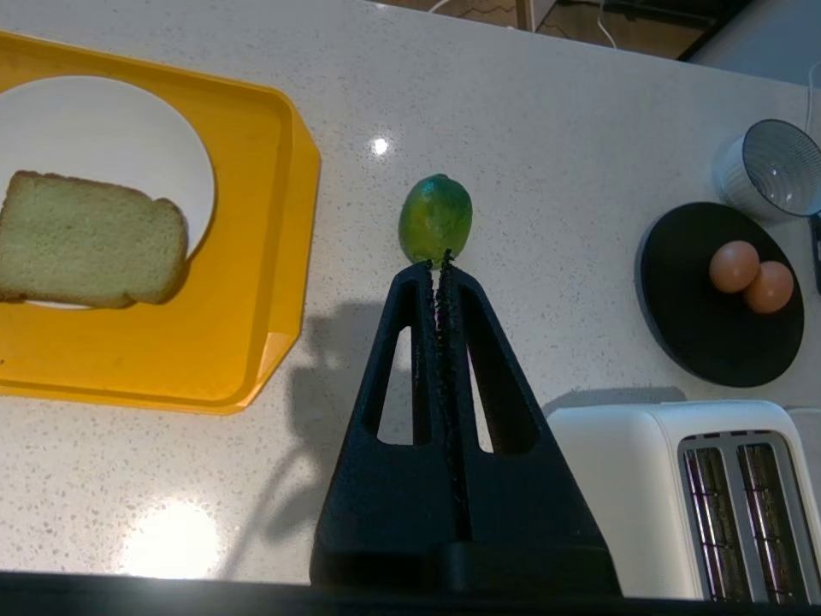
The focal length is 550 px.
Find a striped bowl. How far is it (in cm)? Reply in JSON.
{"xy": [775, 176], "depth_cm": 61.0}
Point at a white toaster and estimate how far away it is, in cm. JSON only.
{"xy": [703, 488], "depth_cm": 35.5}
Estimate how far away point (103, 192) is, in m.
0.43
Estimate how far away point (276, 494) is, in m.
0.43
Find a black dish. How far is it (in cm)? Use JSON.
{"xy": [694, 341], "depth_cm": 55.4}
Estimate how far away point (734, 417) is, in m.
0.37
